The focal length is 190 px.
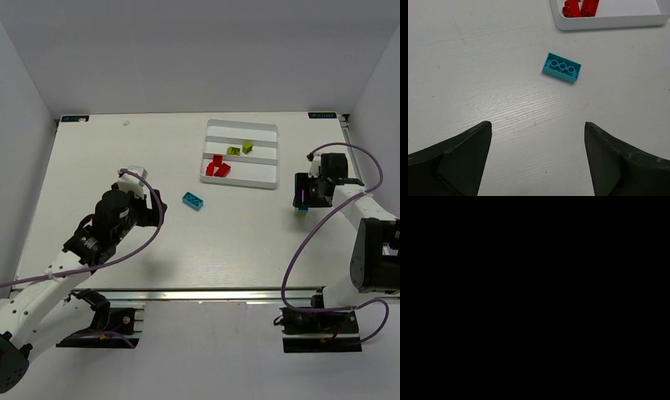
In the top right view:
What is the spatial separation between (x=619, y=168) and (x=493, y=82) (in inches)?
11.35

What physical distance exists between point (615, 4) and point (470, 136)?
448 millimetres

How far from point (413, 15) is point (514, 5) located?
0.183 metres

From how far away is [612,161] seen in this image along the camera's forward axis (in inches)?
3.35

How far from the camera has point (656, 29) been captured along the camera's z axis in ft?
1.401

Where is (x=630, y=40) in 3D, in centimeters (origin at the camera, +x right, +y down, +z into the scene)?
(19.6, -12.2, 40.6)

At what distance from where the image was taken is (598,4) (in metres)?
0.396

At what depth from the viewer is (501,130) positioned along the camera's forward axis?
1.033 feet

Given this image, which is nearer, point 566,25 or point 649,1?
point 566,25

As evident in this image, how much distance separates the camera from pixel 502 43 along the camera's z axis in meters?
0.360

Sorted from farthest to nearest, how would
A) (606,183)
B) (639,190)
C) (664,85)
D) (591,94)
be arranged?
(664,85)
(591,94)
(606,183)
(639,190)

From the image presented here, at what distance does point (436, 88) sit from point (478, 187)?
0.810 feet

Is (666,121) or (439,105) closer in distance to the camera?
(439,105)

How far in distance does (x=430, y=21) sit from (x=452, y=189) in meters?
0.357

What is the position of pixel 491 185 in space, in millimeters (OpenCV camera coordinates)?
(-73, 135, 289)

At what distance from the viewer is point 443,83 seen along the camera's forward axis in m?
0.323

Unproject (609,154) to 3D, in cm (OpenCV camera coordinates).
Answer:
(3.4, 2.7, 9.0)

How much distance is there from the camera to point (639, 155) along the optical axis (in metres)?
0.079

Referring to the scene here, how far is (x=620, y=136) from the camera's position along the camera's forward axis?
1.120 ft

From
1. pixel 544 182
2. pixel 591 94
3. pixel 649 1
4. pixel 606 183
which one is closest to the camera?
pixel 606 183

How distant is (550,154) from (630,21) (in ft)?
1.035

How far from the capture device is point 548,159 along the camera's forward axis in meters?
0.312

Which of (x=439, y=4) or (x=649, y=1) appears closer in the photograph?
(x=439, y=4)
